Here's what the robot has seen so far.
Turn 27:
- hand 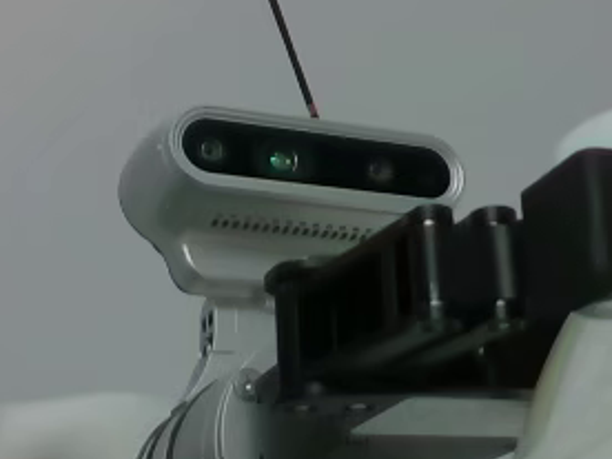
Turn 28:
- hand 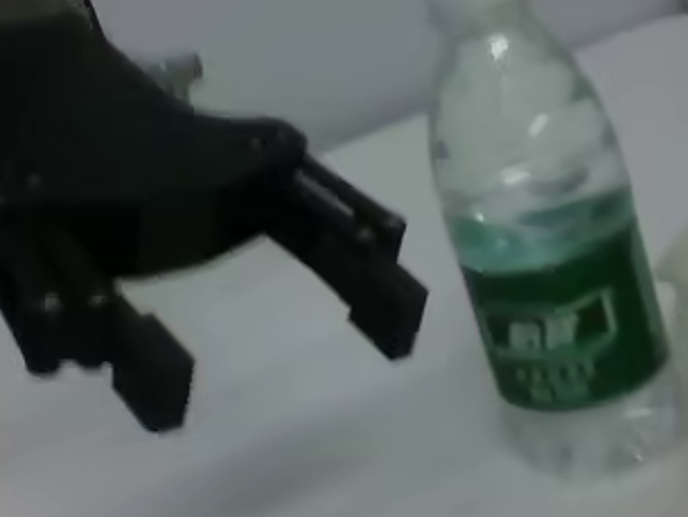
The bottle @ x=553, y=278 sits 41.2 centimeters from the camera.
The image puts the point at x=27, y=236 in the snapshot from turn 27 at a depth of 73.0 centimeters.
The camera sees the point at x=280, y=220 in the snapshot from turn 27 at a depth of 34.3 centimeters.
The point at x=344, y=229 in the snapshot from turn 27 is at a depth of 35.0 centimeters.
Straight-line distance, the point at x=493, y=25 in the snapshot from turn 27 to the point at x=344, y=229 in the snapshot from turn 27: 41.0 centimeters.
